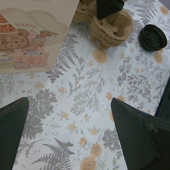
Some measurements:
Q: Is 200 millimetres more than the distance from the fingertips to the paper bag near (12,17)?
A: yes
